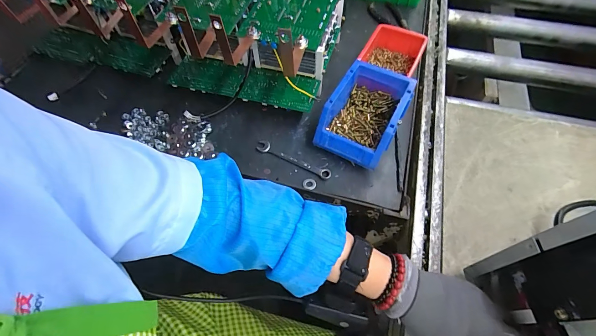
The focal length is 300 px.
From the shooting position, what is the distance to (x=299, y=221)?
0.305 metres

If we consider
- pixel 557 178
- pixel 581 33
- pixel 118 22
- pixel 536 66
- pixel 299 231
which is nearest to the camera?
pixel 299 231

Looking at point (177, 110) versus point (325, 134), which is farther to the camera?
point (177, 110)

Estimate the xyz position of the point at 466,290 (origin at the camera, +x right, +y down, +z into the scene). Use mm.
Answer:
(178, 129, 314)

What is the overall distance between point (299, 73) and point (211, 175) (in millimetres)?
297

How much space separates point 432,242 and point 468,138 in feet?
0.668

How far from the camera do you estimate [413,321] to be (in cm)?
30.9

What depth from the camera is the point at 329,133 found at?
0.454m

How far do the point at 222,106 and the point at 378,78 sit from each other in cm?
27.0

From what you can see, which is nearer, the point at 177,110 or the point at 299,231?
the point at 299,231

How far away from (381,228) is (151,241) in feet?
1.124

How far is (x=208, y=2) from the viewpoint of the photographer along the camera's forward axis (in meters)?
0.465

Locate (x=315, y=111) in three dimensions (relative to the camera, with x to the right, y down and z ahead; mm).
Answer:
(32, -99, 520)

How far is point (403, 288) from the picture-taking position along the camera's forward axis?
30.4 centimetres

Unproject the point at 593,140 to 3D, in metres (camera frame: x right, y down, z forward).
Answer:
(0.496, -0.046, 0.499)

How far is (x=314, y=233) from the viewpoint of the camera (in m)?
0.301

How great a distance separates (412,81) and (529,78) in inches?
14.23

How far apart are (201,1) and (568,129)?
653mm

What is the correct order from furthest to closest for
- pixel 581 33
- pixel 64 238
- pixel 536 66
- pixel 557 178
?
pixel 581 33 > pixel 536 66 > pixel 557 178 > pixel 64 238

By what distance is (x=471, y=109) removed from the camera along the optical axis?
0.542 metres

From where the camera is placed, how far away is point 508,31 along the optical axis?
27.63 inches

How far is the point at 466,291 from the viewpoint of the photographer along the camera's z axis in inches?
12.31

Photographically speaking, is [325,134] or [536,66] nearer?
[325,134]
